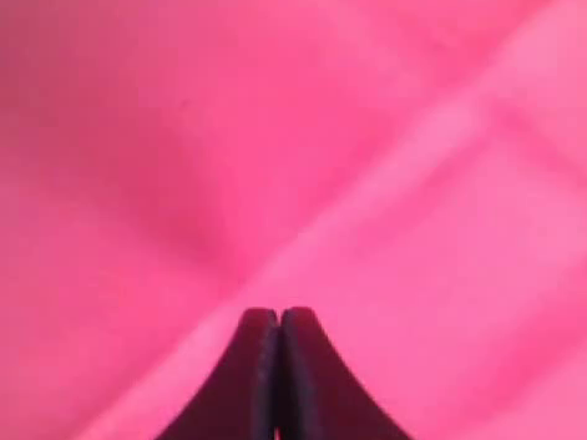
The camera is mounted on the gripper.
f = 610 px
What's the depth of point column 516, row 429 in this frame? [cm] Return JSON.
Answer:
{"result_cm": 14}
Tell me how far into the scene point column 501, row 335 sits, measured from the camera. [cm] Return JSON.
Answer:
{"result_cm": 14}
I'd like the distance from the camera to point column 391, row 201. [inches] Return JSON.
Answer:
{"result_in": 6}
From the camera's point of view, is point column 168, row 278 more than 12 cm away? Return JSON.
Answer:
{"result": true}
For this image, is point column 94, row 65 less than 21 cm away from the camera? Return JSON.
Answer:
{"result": true}
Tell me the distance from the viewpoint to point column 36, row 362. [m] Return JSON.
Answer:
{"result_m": 0.16}
